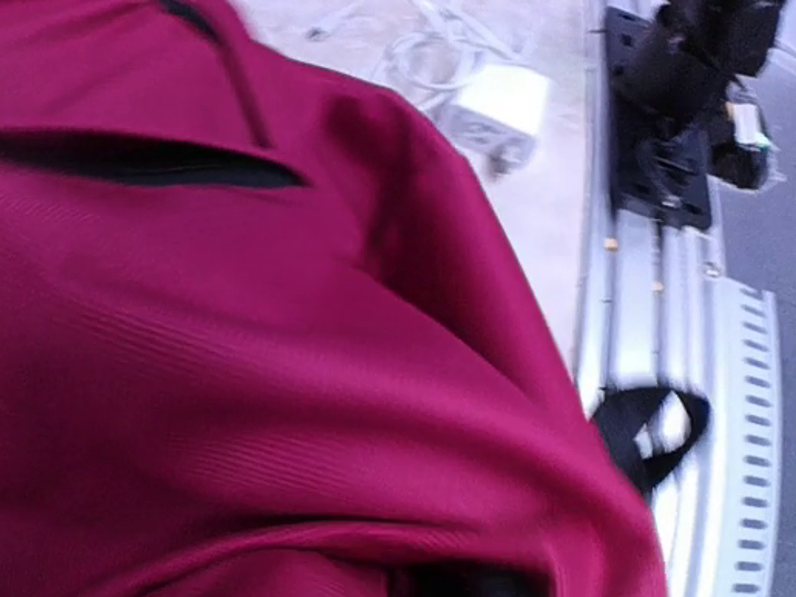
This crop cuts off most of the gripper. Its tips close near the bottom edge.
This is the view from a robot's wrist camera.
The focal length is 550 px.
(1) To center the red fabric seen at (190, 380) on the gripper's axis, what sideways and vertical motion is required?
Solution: Left: 3.8 cm and up: 3.1 cm.
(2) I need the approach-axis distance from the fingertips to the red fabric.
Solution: Approximately 2.3 cm.
